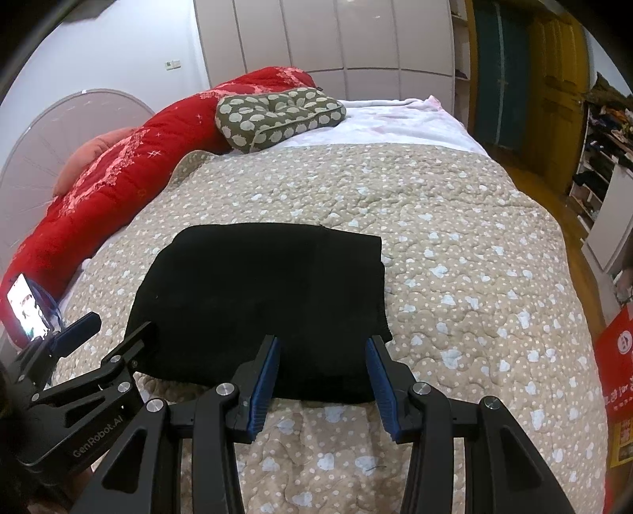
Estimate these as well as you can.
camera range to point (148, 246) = 34.1 centimeters.
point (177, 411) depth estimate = 6.7 centimeters.
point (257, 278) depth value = 17.9 centimeters.
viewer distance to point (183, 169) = 51.4 centimeters.
